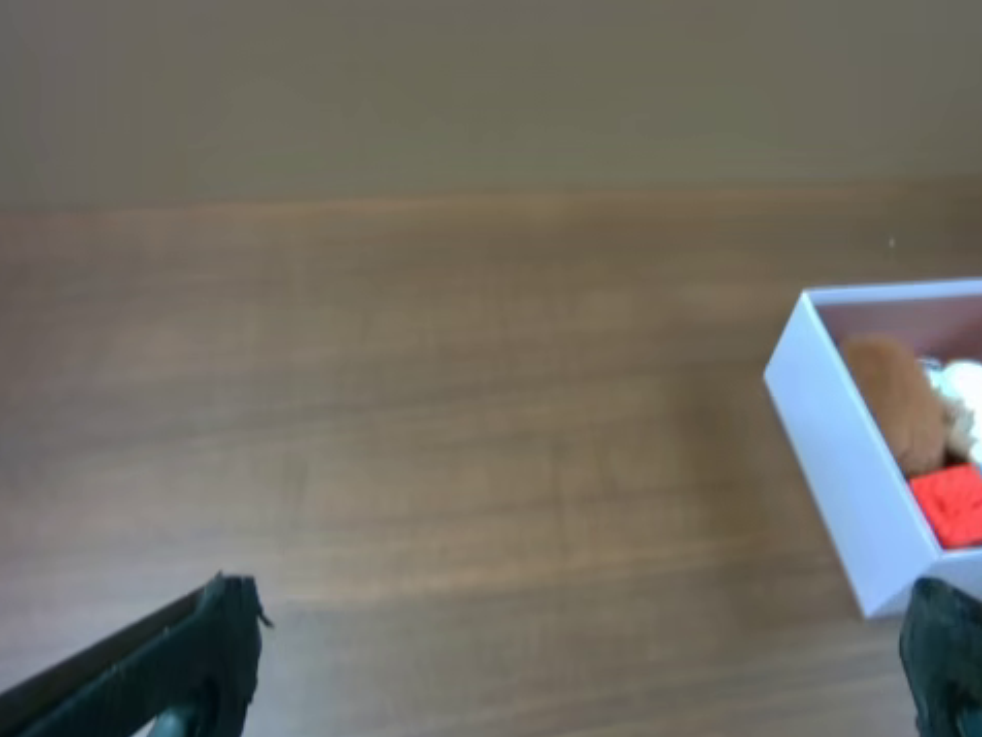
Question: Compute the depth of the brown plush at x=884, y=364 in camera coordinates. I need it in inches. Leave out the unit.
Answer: 16.7

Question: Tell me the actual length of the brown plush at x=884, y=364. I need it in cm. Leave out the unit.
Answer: 9.2

